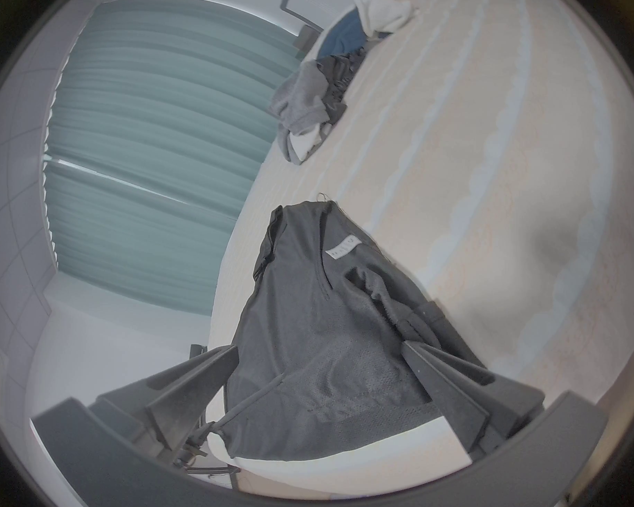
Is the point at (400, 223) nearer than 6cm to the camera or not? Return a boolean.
False

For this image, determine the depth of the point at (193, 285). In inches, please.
82.2in

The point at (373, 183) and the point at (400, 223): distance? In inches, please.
2.6in

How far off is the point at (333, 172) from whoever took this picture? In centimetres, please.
25.8cm

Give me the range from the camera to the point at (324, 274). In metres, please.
0.198m

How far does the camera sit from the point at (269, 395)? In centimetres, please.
20.7cm

